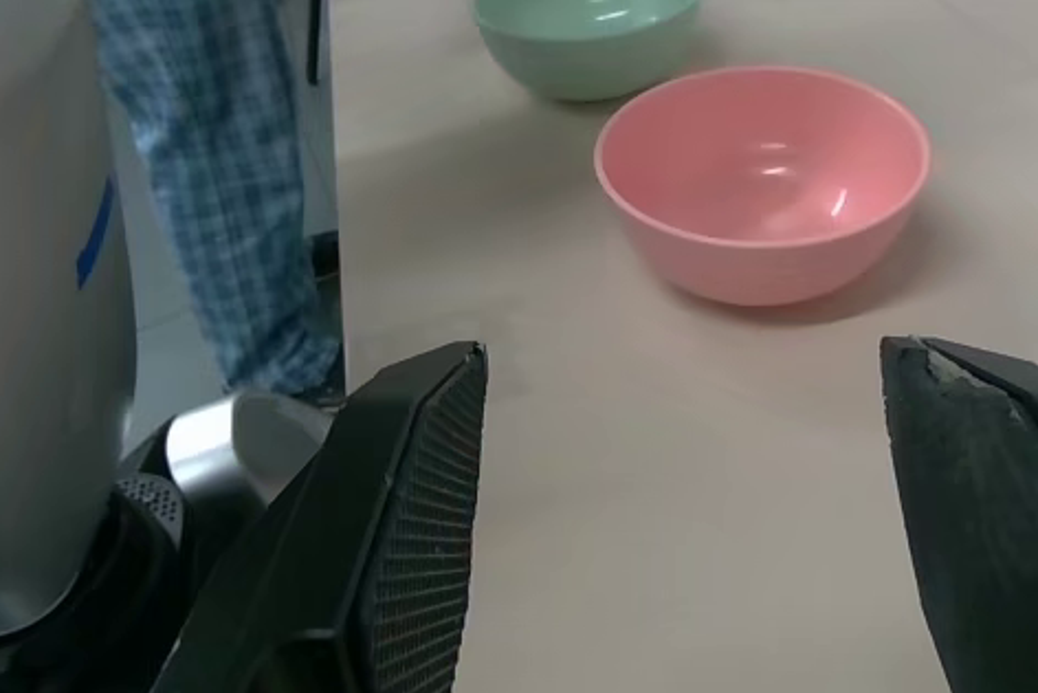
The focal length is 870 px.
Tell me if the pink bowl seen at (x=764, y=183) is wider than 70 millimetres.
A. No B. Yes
B
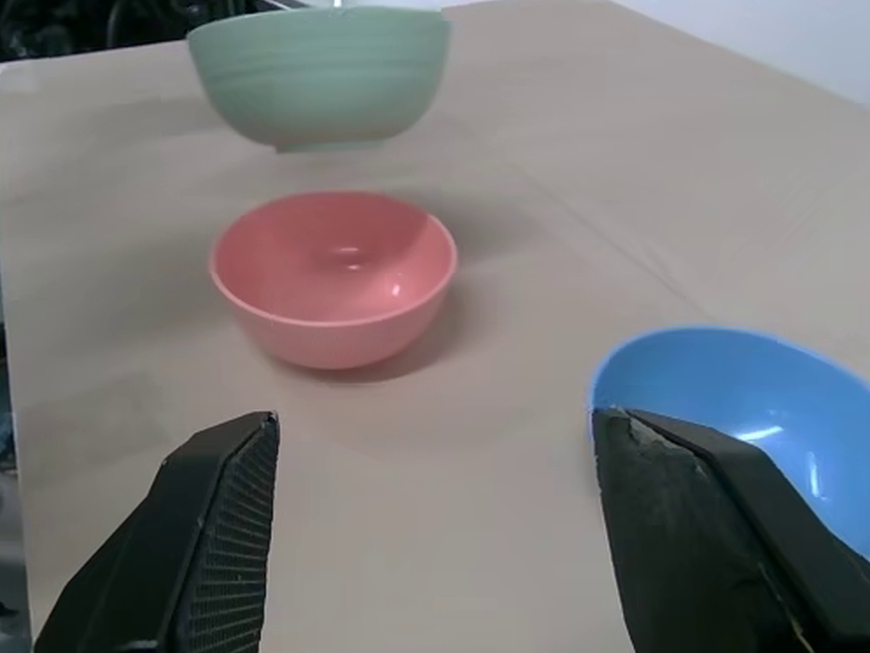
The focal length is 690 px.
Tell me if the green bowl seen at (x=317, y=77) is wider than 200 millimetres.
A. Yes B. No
B
